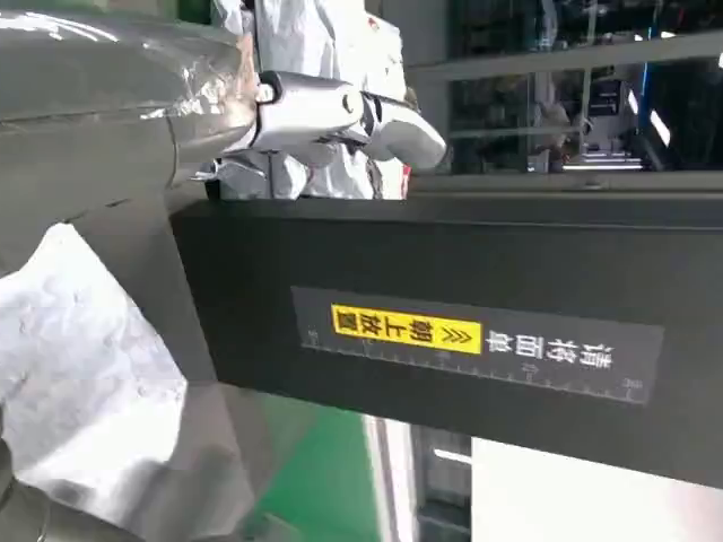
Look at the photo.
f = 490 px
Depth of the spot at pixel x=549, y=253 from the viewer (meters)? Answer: about 0.237 m
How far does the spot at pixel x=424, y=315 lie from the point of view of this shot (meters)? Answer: about 0.278 m
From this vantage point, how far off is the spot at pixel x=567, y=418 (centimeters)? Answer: about 27.3 cm
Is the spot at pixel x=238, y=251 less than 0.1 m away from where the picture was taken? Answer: no
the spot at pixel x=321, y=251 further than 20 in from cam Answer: no
